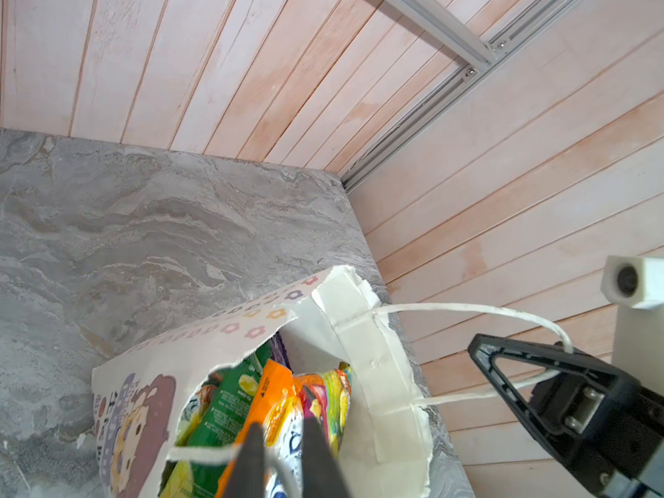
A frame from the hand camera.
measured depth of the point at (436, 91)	30.0 in
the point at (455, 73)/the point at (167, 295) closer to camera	The point at (167, 295)
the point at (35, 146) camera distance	15.9 in
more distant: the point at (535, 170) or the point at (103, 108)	The point at (535, 170)
